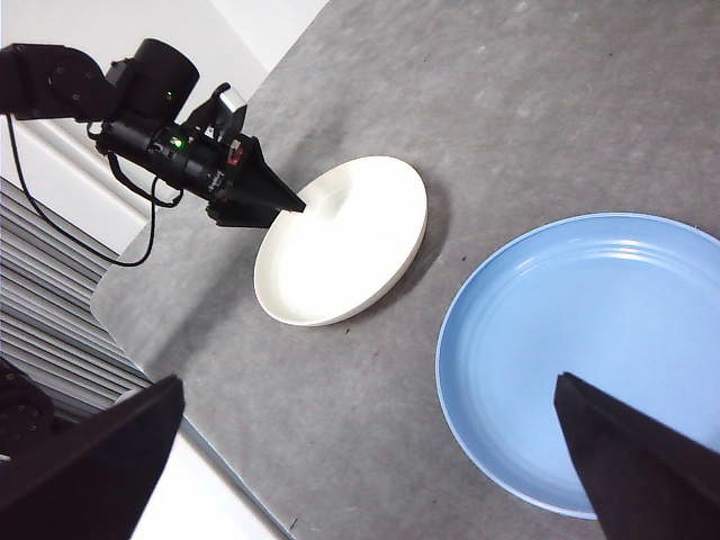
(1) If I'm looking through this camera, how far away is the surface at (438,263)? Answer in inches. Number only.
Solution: 17.3
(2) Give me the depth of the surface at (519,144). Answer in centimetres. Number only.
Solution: 46.6
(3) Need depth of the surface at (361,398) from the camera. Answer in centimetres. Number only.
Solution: 40.6
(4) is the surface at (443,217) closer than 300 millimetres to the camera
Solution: No
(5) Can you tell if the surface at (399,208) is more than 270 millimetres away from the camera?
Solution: Yes
